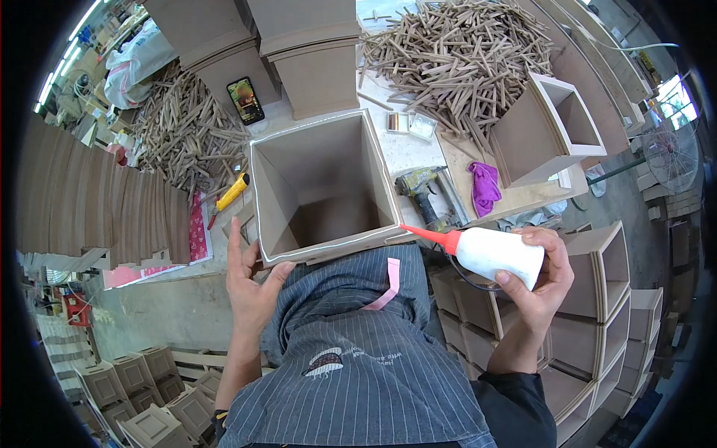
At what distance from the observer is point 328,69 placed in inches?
18.26

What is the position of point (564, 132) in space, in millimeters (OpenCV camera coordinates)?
(426, -185, 335)

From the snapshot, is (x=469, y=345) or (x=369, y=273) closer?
(x=369, y=273)

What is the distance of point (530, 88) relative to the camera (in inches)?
15.45

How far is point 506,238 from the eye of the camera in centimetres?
21.1

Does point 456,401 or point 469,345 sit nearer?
point 456,401

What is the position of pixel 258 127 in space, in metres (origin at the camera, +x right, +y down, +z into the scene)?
(-0.340, -0.284, 0.626)

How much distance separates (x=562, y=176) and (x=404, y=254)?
69.6cm

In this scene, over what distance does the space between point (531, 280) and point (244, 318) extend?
1.134ft

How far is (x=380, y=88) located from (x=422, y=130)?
0.204 meters

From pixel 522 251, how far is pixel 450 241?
8.6cm

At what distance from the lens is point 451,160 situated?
63.1cm

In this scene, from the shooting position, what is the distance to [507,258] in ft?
0.666

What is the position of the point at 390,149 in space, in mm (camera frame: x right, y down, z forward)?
(64, -195, 633)

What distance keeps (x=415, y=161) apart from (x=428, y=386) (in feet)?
1.830

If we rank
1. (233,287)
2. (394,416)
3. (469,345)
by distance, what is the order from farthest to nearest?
1. (469,345)
2. (233,287)
3. (394,416)

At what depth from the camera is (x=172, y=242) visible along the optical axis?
458 mm

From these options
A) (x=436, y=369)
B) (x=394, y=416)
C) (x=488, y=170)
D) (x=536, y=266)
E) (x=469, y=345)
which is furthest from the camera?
(x=469, y=345)

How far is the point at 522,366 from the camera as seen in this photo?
0.804 ft

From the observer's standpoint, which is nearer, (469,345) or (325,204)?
(325,204)

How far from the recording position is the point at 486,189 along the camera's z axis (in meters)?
0.582

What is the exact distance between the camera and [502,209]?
1.961ft

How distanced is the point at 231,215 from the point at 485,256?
2.055ft
